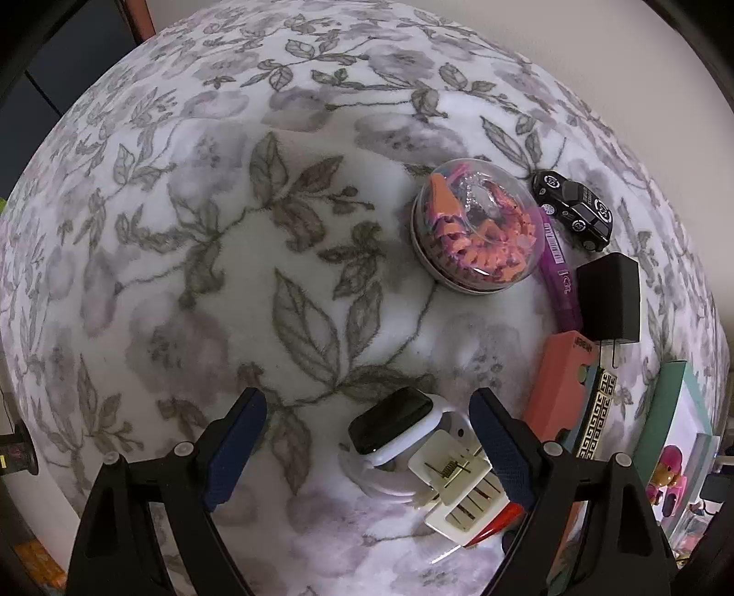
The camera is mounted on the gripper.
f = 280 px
Measured from the camera, the white smartwatch at (395, 424) is 10.2 centimetres away.
Depth comparison of the cream hair clip at (452, 486) and the dome at (477, 229): the farther is the dome.
Measured point to point, the white smartwatch at (395, 424) and the cream hair clip at (452, 486) are 3.8 centimetres apart.
Of point (215, 385) and point (535, 139), the camera is closer to point (215, 385).
In camera coordinates, point (414, 155) has a depth of 15.5 centimetres.
Comparing point (353, 122) with point (227, 330), the object at greater depth is point (353, 122).
distance from the dome at (477, 229) to point (271, 303) is roughly 10.6 centimetres
Point (271, 303) lies at roughly 13.5 centimetres from the camera.
